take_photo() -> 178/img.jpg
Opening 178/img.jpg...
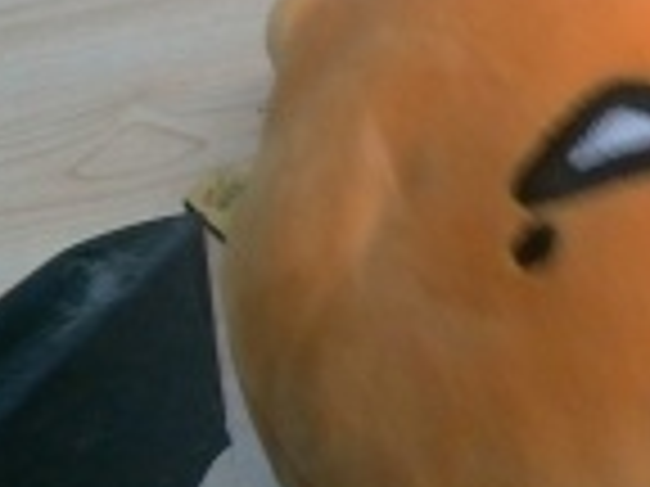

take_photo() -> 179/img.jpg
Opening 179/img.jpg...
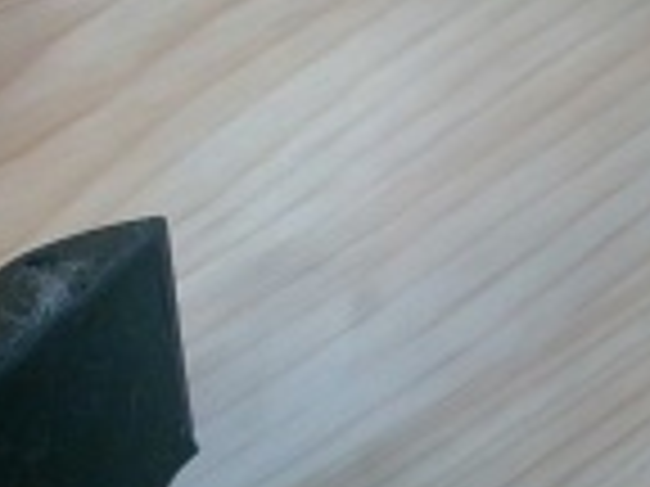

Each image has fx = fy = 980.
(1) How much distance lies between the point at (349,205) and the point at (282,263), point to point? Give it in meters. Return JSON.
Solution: {"result_m": 0.012}
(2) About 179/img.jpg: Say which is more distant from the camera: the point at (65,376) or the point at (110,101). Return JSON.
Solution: {"result": "point at (110,101)"}
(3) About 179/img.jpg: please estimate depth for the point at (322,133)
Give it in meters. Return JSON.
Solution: {"result_m": 0.141}
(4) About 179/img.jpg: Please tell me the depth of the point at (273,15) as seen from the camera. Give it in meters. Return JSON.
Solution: {"result_m": 0.152}
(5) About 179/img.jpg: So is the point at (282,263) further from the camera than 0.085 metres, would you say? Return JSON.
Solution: {"result": true}
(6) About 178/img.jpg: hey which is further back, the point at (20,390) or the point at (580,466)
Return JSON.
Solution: {"result": "point at (580,466)"}
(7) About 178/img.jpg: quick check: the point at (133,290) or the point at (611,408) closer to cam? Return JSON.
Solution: {"result": "point at (133,290)"}
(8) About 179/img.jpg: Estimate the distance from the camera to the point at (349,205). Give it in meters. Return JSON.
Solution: {"result_m": 0.135}
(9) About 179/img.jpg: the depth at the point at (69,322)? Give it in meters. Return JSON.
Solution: {"result_m": 0.078}
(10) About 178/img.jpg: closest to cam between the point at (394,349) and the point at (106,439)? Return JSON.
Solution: {"result": "point at (106,439)"}
